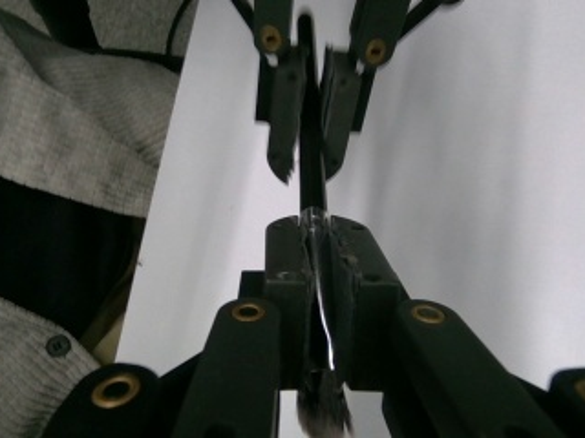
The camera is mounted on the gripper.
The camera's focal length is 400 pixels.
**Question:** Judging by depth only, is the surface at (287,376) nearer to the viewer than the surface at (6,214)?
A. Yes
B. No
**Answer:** A

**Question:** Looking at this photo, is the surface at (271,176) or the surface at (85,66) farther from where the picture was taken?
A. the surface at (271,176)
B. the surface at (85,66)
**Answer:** B

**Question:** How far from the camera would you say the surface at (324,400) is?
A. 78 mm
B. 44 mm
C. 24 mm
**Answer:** A

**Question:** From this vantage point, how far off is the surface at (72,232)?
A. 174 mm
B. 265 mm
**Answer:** B

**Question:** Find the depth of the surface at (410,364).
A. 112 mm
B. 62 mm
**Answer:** B

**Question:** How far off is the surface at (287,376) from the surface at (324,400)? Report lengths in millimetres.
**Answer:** 9 mm.

